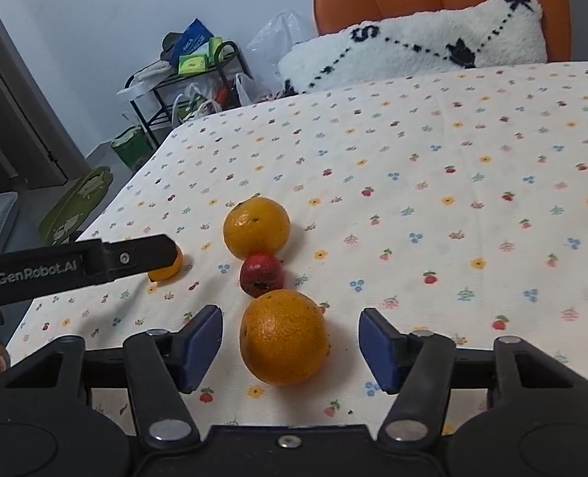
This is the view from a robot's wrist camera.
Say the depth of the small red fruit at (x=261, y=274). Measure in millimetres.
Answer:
~210mm.
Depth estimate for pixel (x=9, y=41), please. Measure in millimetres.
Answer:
~1858mm.
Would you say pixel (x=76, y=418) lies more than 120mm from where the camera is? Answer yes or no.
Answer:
No.
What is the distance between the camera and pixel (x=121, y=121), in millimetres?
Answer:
~2383mm.
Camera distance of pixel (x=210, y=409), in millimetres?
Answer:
~180mm.
